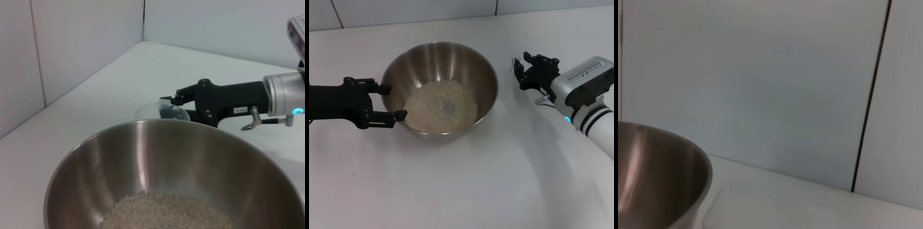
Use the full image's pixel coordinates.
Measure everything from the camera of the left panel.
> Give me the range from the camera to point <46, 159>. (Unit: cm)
43
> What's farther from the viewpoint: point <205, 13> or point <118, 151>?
point <205, 13>
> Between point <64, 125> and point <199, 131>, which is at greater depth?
point <64, 125>
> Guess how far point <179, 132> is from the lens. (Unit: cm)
37
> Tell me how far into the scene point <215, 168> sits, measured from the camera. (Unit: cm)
37
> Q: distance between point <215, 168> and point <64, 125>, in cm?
25
